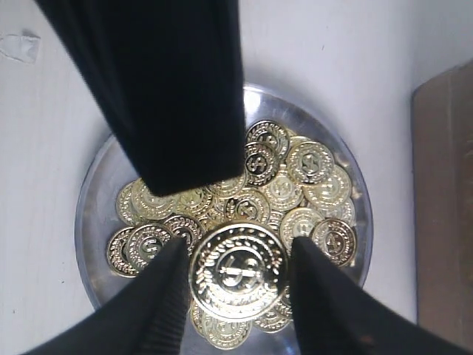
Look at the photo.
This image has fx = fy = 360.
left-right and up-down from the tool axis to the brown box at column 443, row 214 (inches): right by 5.2 and down by 1.6
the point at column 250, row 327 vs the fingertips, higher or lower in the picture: lower
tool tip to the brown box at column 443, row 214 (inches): 6.9
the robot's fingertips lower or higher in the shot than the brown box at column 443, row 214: lower
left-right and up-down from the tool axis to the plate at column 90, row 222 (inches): left by 3.9 and down by 2.0
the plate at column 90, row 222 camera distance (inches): 9.8
